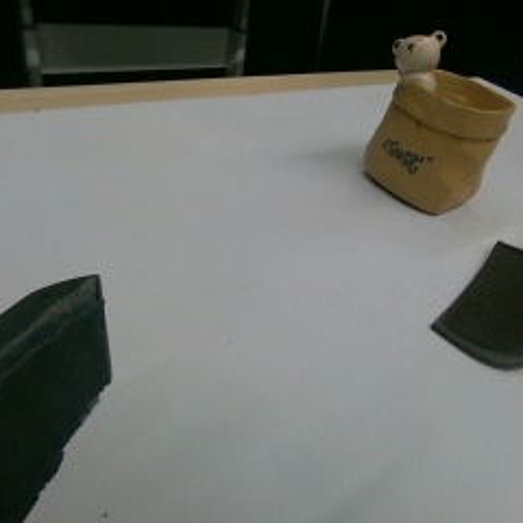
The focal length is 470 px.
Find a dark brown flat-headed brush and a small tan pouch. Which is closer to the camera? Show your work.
Dark brown flat-headed brush: at (500, 321), depth ≈ 24.4 cm
Small tan pouch: at (441, 127), depth ≈ 29.5 cm
Depths: 24.4 < 29.5
Closer to the camera: dark brown flat-headed brush
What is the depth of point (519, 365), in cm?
22.7
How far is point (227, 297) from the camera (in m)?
0.23
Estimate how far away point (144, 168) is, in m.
0.31
